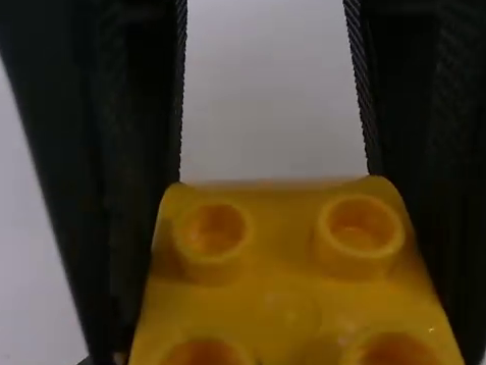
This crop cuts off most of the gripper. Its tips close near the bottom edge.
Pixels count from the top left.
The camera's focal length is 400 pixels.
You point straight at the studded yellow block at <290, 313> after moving 1 cm to the right and 4 cm up.
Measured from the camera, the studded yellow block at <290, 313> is 6 cm away.
